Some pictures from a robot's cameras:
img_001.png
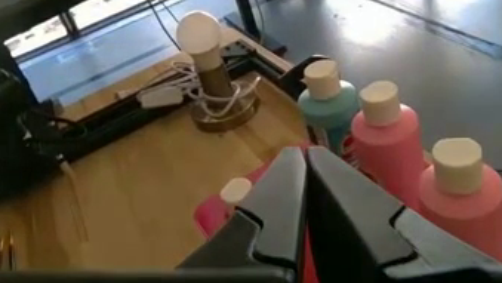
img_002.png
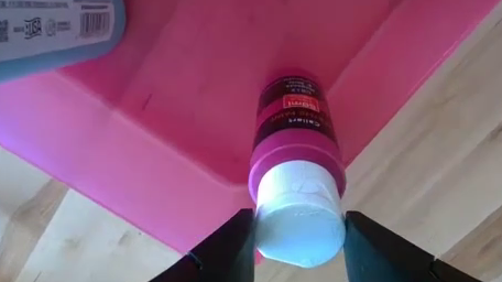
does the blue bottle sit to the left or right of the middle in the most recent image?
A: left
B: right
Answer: A
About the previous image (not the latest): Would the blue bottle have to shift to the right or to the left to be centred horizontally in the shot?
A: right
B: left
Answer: B
